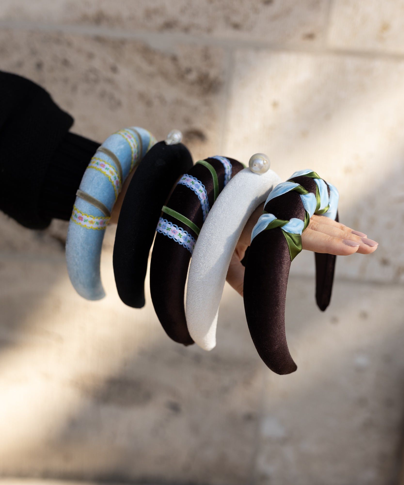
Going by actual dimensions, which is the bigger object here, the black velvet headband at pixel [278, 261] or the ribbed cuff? The black velvet headband
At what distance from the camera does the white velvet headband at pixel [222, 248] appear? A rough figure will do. ~40 centimeters
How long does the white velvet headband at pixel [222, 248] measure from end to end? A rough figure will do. ~16 centimeters
